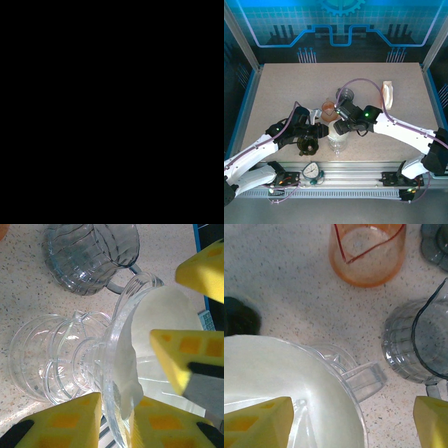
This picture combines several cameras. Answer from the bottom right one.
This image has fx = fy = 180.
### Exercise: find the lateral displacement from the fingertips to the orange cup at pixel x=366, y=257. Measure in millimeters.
right 20 mm

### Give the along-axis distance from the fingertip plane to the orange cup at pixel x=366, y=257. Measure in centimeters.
21.9 cm

